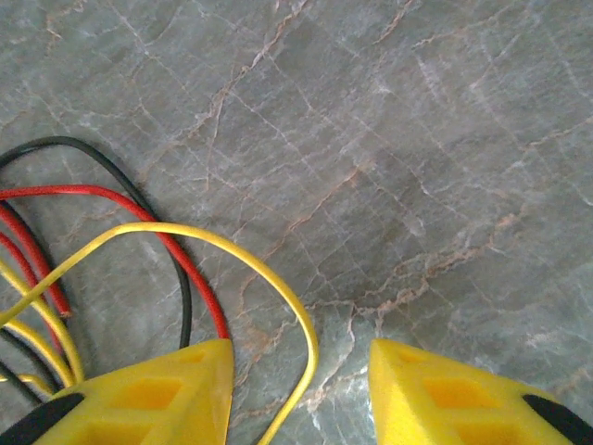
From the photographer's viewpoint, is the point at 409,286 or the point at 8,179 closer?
the point at 409,286

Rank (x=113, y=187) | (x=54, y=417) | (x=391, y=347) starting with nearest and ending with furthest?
(x=54, y=417) < (x=391, y=347) < (x=113, y=187)

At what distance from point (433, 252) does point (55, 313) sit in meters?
0.14

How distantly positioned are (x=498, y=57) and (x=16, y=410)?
227mm

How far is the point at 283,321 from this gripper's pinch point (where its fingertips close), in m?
0.03

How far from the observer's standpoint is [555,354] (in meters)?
0.10

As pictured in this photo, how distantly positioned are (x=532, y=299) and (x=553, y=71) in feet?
0.20

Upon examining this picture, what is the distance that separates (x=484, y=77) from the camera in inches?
3.91

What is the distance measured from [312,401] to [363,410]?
0.02 meters

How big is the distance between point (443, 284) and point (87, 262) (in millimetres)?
129

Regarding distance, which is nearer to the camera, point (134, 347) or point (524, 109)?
point (524, 109)

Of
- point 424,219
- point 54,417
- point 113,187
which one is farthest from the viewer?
point 113,187

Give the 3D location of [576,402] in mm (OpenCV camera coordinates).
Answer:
(78, 51, 101)

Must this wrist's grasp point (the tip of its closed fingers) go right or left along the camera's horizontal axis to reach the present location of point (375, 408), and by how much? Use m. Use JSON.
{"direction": "right", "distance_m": 0.018}

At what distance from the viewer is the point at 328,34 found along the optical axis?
109 millimetres

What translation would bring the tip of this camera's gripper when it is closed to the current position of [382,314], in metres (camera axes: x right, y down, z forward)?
(0.025, -0.006, 0.019)

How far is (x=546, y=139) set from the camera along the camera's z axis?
0.10m

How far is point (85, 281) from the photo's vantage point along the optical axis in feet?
0.46

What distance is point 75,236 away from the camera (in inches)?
5.51

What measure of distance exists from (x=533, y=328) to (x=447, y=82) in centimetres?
7.4

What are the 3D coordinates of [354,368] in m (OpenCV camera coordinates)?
(0.017, 0.048, 0.116)

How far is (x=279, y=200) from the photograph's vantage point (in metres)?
0.12

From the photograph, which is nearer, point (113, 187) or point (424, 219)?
point (424, 219)

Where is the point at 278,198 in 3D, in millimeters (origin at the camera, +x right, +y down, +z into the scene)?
(-7, -7, 118)

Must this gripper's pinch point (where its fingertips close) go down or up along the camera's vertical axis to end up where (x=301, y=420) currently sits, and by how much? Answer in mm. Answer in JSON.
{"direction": "down", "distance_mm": 33}

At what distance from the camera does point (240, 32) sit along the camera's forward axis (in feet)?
0.38

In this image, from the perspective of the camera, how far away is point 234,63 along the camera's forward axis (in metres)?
0.12
